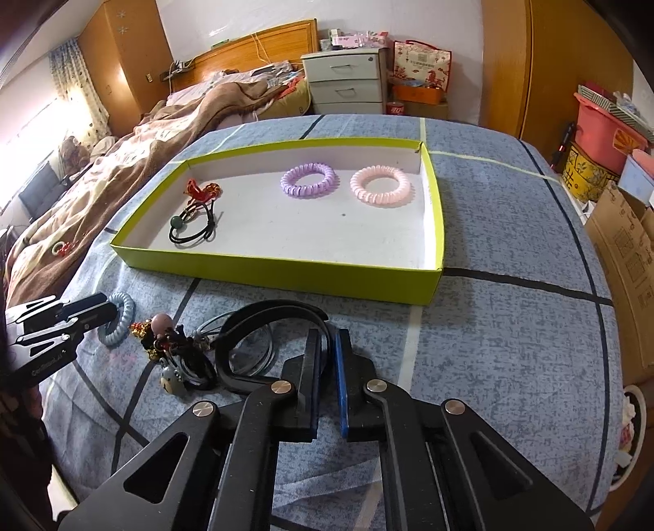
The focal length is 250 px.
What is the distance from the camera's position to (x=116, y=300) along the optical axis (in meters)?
0.172

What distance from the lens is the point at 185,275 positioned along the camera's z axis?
173 mm

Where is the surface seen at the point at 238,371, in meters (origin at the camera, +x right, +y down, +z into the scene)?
(-0.049, 0.055, 0.128)

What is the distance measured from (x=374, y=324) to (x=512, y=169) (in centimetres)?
24.5

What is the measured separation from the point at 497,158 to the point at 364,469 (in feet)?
1.046

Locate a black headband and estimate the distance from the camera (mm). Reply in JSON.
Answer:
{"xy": [261, 310], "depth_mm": 134}

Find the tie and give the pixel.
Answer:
(122,310)

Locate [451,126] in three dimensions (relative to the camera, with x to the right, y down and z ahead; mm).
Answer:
(178, -210, 278)

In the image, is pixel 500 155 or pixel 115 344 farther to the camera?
pixel 500 155

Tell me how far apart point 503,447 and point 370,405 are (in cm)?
4.6

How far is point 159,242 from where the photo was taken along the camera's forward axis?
0.212 m

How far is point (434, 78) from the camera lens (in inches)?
40.28

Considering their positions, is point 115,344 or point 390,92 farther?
point 390,92

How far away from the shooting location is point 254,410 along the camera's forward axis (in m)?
0.065

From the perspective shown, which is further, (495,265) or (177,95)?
(177,95)

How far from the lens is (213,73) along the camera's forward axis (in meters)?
1.381

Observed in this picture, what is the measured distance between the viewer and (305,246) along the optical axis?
17.4cm

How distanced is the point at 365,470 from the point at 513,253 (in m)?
0.168

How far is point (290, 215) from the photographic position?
0.197m
